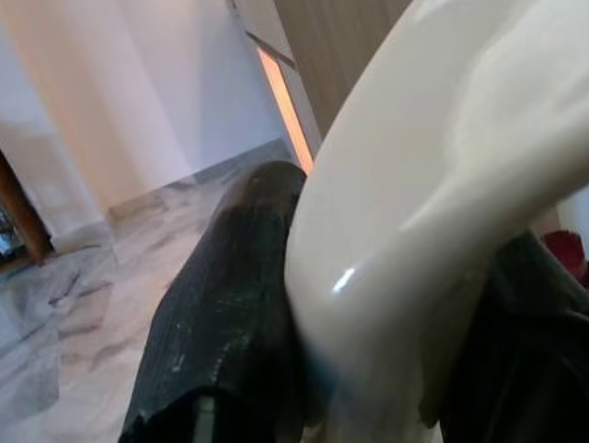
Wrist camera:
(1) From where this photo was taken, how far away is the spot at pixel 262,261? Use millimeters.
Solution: 65 mm
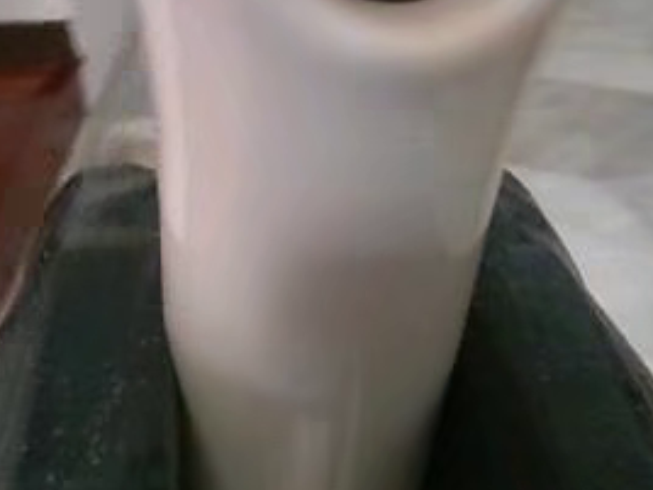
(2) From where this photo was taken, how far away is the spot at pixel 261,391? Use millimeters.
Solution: 63 mm
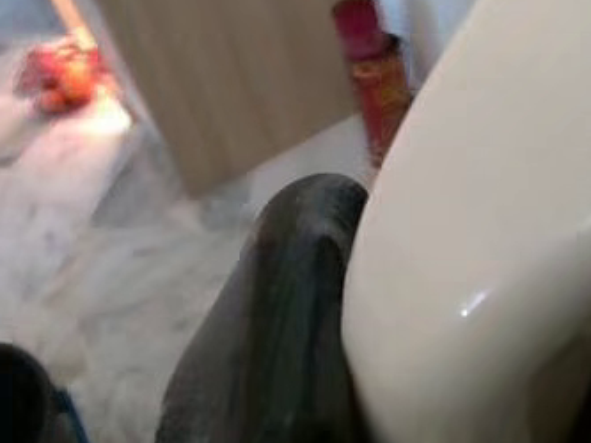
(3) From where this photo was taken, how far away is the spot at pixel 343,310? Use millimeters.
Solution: 66 mm
